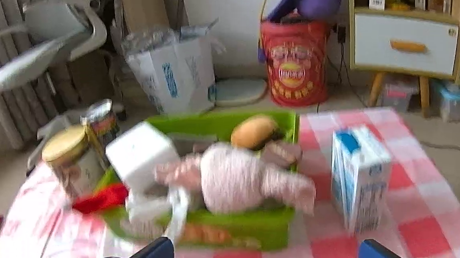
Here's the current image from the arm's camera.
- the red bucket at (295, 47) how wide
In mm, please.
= 229
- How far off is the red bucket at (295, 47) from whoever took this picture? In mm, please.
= 1023
